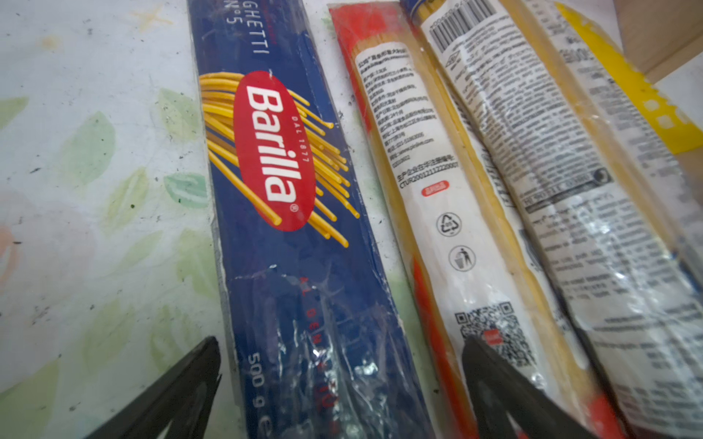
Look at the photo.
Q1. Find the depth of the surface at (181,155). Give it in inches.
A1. 5.9 in

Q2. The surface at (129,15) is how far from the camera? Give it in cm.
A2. 18.4 cm

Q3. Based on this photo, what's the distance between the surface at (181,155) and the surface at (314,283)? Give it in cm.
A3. 11.9 cm

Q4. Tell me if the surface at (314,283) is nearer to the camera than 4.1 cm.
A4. nope

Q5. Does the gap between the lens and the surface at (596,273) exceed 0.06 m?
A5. yep

